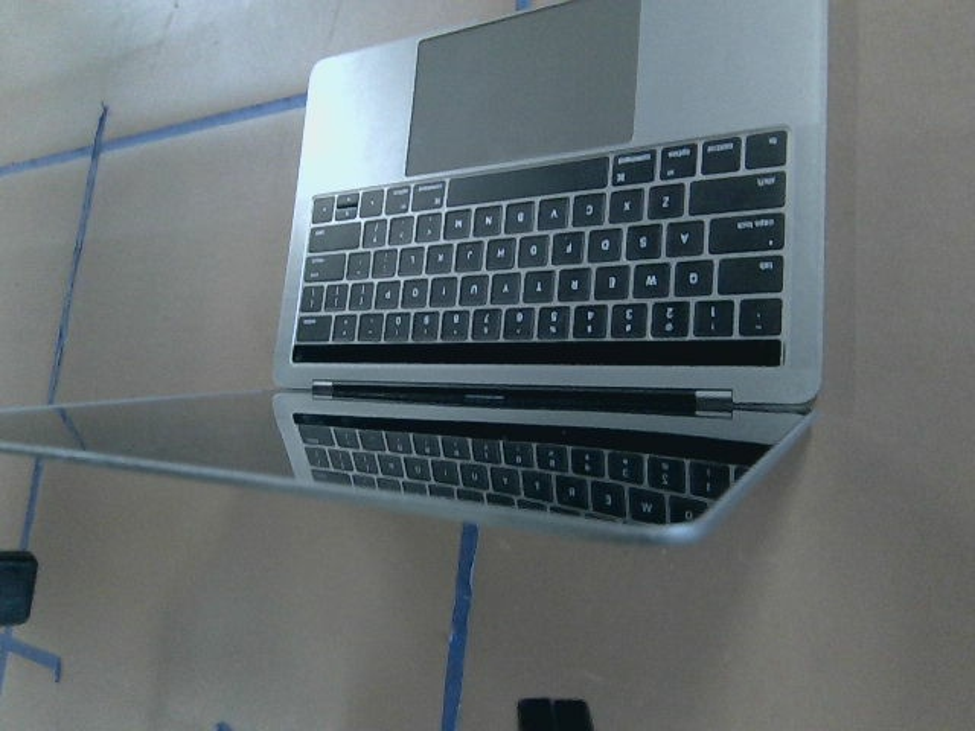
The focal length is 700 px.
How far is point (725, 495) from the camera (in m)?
0.122
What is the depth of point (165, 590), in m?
0.459
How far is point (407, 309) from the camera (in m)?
0.390
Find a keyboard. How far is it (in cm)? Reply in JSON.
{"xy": [648, 250], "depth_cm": 32.6}
